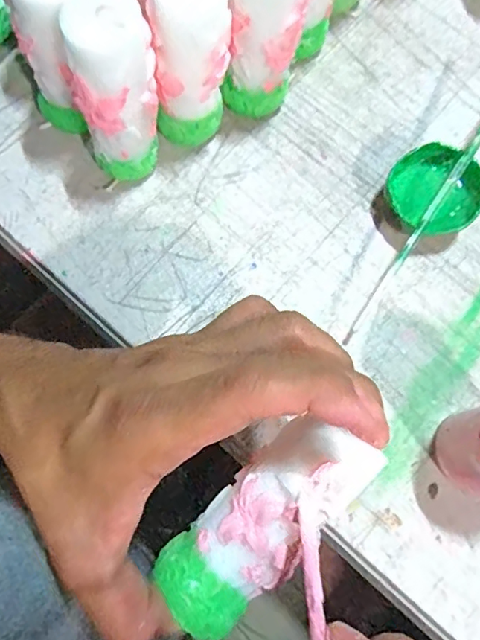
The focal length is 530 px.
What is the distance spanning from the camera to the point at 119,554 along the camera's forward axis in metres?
0.20

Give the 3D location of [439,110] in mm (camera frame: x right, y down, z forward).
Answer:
(133, -141, 361)

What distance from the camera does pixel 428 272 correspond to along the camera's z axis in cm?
32.9

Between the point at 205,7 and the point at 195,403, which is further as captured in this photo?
the point at 205,7

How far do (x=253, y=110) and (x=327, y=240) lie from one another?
0.315ft

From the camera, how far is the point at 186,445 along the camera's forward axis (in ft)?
0.58

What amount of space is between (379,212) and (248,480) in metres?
0.20

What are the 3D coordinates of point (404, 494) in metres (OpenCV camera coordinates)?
(0.088, 0.094, 0.295)

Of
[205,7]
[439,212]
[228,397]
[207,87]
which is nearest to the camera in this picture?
[228,397]

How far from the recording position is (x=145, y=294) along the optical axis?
0.31m

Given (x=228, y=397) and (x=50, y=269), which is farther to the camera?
(x=50, y=269)

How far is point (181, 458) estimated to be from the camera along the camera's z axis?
18.1 centimetres

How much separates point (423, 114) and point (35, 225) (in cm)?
26.4

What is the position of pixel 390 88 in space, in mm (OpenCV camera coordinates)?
(101, -158, 364)

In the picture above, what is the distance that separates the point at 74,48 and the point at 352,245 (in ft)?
0.62

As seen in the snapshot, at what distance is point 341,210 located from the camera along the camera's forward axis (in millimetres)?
334

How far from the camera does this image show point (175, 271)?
0.31 meters

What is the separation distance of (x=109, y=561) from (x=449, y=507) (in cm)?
19.0

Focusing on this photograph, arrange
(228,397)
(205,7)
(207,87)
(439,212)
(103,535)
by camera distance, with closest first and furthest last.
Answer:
(228,397), (103,535), (205,7), (207,87), (439,212)

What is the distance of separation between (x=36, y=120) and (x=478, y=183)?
0.27m

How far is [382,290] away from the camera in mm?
322

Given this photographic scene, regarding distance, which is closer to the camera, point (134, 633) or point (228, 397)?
point (228, 397)

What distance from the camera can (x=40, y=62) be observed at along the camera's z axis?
270 millimetres
